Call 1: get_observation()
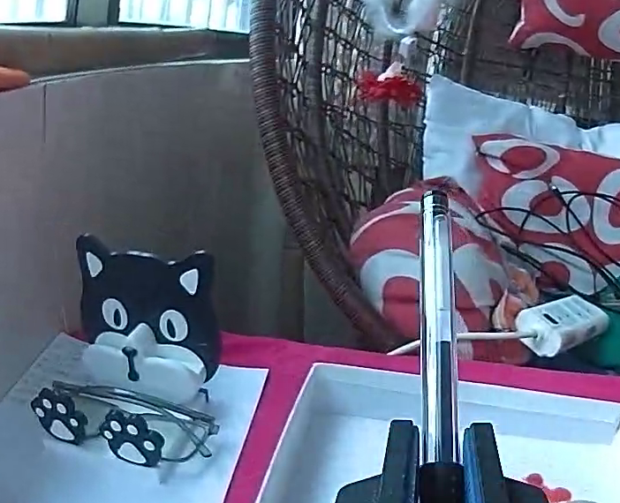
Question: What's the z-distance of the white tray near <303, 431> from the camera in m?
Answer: 0.362

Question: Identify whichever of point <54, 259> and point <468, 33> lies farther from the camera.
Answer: point <468, 33>

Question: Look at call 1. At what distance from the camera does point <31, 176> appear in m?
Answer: 0.406

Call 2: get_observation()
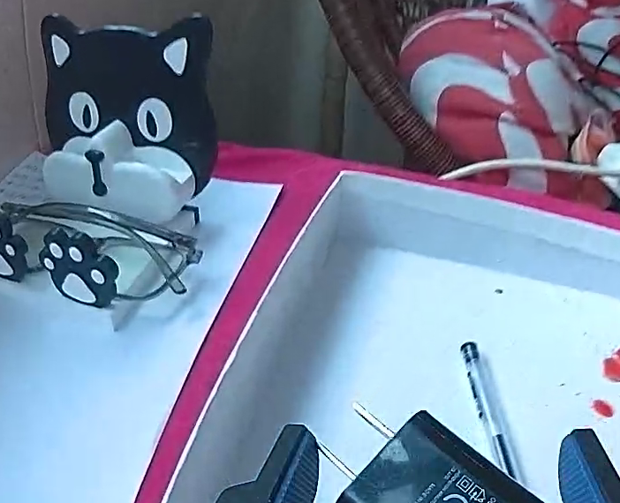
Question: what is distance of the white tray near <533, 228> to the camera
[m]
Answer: 0.280

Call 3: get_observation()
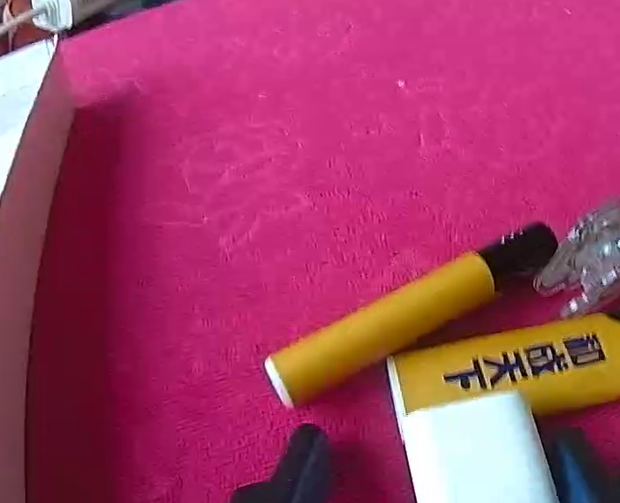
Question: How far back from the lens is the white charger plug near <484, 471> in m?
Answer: 0.090

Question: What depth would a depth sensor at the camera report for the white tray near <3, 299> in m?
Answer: 0.144

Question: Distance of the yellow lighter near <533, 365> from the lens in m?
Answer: 0.114

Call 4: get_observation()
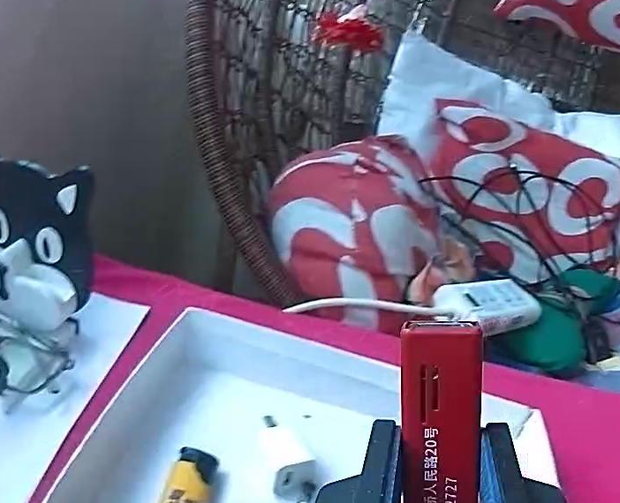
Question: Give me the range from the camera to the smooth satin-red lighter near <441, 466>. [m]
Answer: 0.105

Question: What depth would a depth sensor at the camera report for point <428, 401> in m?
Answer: 0.107

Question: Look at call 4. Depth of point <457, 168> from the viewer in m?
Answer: 0.789

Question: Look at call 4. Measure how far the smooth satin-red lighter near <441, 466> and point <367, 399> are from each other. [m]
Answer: 0.258

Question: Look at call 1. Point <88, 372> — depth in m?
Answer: 0.396

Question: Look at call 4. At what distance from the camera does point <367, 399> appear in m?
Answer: 0.358

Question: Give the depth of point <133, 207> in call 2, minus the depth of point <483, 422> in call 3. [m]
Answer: 0.196

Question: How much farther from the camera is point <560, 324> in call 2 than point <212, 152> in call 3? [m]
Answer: 0.054

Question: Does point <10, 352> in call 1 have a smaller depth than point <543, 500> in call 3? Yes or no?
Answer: no

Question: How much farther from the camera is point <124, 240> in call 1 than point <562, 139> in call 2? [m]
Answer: 0.206

